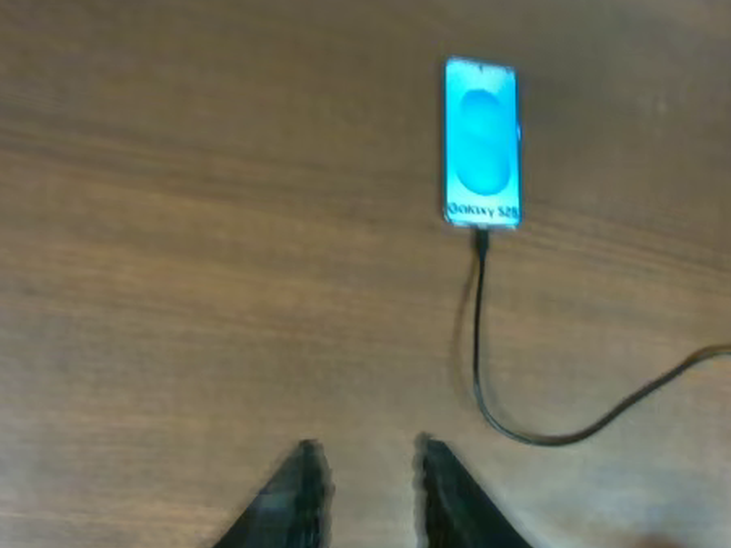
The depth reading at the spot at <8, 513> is 0.34 meters.
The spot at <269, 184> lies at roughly 0.41 meters from the camera.
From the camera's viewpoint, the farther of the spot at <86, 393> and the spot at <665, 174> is the spot at <665, 174>.
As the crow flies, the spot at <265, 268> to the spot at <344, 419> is 0.13 meters.
